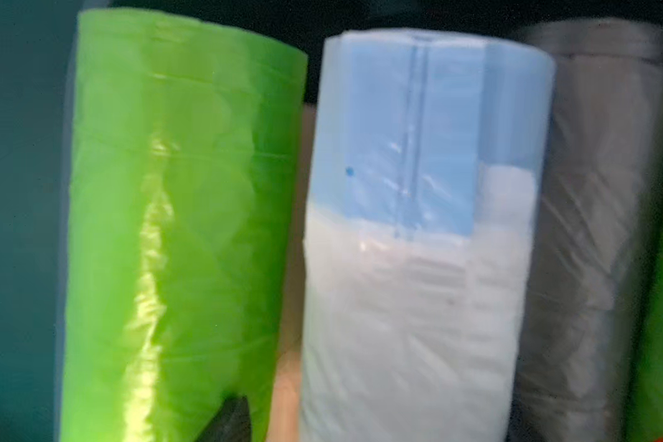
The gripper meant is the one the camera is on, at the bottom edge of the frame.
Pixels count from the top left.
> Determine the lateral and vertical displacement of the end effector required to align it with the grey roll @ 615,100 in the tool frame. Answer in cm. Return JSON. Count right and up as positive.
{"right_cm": 4.9, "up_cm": 6.5}
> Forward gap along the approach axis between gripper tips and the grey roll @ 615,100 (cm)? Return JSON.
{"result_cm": 2.2}
